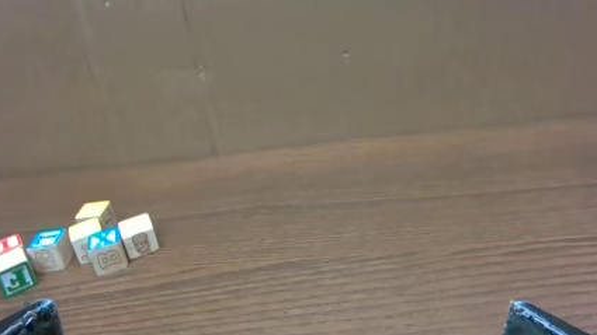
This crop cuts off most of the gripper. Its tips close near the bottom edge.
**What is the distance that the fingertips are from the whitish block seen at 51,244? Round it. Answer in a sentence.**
The distance from the fingertips to the whitish block seen at 51,244 is 41 centimetres.

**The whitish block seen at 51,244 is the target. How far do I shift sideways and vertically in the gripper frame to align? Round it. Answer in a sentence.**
The alignment correction needed for the whitish block seen at 51,244 in the gripper's own frame is 22 centimetres left and 19 centimetres down.

